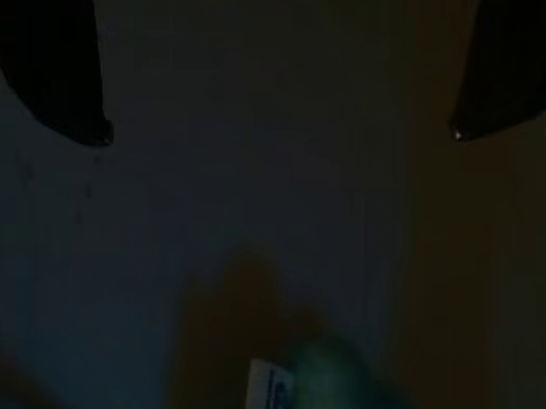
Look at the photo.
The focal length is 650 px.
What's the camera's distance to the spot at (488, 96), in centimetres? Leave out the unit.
9.6

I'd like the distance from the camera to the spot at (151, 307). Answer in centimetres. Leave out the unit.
18.1

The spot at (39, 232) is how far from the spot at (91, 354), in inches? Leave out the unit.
1.3

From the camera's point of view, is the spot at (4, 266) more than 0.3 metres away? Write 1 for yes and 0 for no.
0

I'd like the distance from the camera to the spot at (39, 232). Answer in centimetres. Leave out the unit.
16.3

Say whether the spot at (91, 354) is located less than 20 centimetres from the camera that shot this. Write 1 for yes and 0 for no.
1

